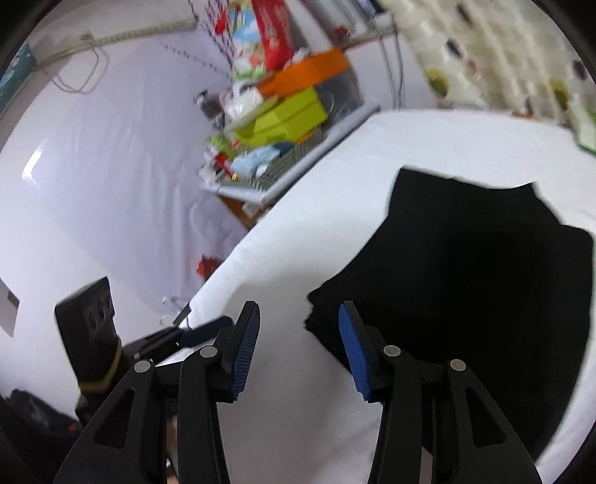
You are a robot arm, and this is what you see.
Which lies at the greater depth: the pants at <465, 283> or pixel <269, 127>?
pixel <269, 127>
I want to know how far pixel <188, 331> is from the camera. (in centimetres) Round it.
20 cm
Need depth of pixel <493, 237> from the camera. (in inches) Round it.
5 in
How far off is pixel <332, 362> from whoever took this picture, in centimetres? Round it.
16 cm
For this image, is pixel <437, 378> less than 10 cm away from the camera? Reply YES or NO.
YES
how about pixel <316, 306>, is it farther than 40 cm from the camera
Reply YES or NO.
NO
